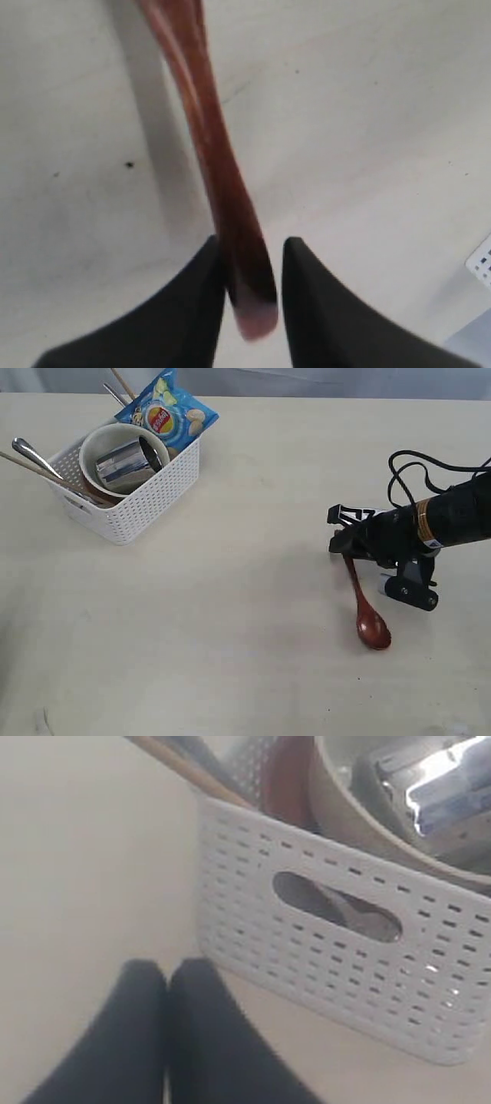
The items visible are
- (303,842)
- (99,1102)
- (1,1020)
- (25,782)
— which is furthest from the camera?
(25,782)

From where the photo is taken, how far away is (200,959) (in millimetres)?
412

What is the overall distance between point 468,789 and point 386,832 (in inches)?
2.07

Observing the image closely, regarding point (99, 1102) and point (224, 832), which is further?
point (224, 832)

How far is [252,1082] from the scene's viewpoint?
85 millimetres

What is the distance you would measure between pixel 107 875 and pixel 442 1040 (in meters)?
0.193

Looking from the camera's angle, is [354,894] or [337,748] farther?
[337,748]

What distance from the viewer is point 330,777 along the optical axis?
339 millimetres

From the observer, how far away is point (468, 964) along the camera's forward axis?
331 millimetres

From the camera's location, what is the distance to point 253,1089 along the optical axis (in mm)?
84

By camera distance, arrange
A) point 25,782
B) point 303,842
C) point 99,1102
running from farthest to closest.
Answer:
point 25,782 > point 303,842 > point 99,1102

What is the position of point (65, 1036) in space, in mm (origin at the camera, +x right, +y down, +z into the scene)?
(-78, 51, 368)

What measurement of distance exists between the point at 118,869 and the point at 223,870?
0.390 feet

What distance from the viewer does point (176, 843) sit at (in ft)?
1.599

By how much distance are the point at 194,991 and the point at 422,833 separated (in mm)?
249

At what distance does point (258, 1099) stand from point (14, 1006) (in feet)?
1.032

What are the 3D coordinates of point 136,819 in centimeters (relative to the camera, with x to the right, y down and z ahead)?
(-6.6, -6.0, 50.1)

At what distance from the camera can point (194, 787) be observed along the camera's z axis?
336mm

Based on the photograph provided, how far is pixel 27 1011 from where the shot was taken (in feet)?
1.233

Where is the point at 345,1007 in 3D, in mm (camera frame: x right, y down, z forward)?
(44, 38, 385)

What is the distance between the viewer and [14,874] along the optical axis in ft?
1.468

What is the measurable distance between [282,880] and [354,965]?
4.6 cm

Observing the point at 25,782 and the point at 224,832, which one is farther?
the point at 25,782
